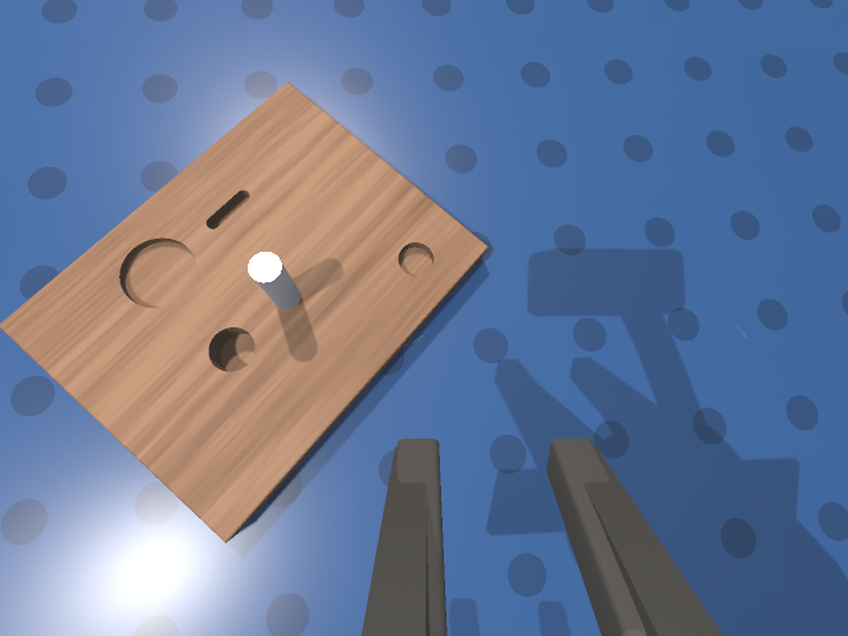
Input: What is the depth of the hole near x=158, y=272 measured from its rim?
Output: Approximately 0.3 cm.
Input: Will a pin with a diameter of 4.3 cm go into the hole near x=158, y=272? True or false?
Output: False.
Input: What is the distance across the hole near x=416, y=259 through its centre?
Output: Approximately 1.4 cm.
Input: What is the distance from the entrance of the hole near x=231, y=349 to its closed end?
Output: Approximately 1.2 cm.
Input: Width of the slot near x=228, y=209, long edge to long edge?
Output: Approximately 0.5 cm.
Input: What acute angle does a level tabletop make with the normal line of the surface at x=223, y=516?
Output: Approximately 90°.
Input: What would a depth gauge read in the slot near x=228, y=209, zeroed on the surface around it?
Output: Approximately 0.6 cm.
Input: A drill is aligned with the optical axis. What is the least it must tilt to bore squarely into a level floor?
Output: Approximately 14°.
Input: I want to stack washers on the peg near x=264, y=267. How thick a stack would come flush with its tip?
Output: Approximately 3.2 cm.
